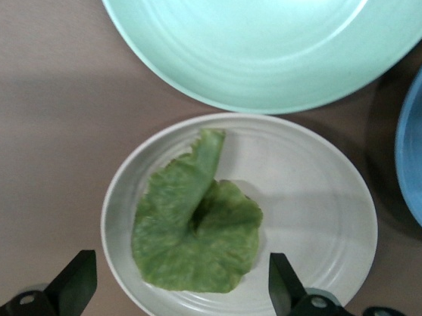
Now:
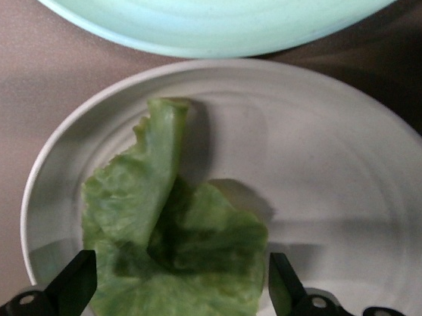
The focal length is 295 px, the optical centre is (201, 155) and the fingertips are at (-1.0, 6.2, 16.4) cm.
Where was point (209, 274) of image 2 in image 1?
[221, 241]
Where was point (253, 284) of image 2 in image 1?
[250, 250]
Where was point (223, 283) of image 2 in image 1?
[230, 249]
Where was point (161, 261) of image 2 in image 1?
[191, 231]
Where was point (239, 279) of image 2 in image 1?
[241, 246]
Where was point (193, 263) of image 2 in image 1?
[212, 234]
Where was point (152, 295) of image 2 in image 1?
[178, 257]
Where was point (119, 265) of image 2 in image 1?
[161, 234]
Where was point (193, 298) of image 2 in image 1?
[208, 259]
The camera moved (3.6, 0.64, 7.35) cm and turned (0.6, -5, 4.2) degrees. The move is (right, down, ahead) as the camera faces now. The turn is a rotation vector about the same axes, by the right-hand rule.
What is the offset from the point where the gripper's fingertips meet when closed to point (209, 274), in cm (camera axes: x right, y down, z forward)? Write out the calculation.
In image 1: (221, 241)
Lens distortion: small
With the camera's turn undone = (221, 241) rotated by (-0.6, 5, -4.2) degrees = (254, 243)
Disparity in x = 254 - 209 = 45 px
Pixels from centre = 254 - 201 = 53 px
Depth = (focal length · move right - pixels from centre · move ahead) / disparity = (295 · 3.6 - 53 · 7.35) / 45 = (1062 - 389.55) / 45 = 672.45 / 45 = 14.9 cm
Right of the camera = (x - centre x) · depth / focal length = (209 - 201) · 14.9 / 295 = 0.4 cm
Down from the camera = (y - centre y) · depth / focal length = (274 - 155) · 14.9 / 295 = 6.0 cm
Offset = (right, down, depth) - fingertips = (0.4, 6.0, 14.9) - (-1.0, 6.2, 16.4) = (1.4, -0.2, -1.5) cm
Between the fingers? yes
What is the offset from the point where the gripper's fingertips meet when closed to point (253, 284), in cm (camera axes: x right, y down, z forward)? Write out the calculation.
In image 1: (250, 250)
Lens distortion: small
With the camera's turn undone = (250, 250) rotated by (-0.6, 5, -4.2) degrees = (284, 250)
Disparity in y = 250 - 284 = -34 px
Pixels from centre = 250 - 155 = 95 px
Depth = (focal length · move down - pixels from centre · move ahead) / disparity = (295 · 0.64 - 95 · 7.35) / (-34) = (188.8 - 698.25) / (-34) = -509.45 / (-34) = 15.0 cm
Right of the camera = (x - centre x) · depth / focal length = (253 - 201) · 15.0 / 295 = 2.6 cm
Down from the camera = (y - centre y) · depth / focal length = (284 - 155) · 15.0 / 295 = 6.6 cm
Offset = (right, down, depth) - fingertips = (2.6, 6.6, 15.0) - (-1.0, 6.2, 16.4) = (3.6, 0.4, -1.4) cm
Between the fingers? maybe
